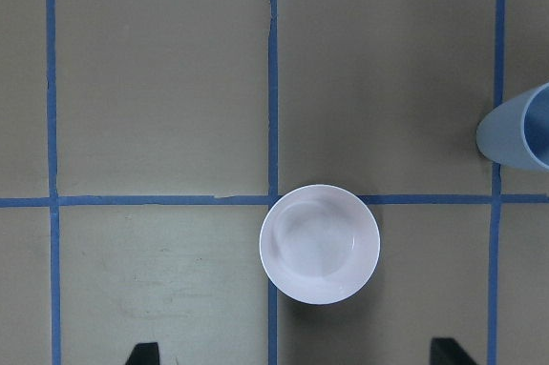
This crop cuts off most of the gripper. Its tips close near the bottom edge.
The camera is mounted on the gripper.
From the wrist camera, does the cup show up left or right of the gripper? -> Right for the cup.
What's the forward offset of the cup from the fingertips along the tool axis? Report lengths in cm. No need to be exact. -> 23cm along the approach axis.
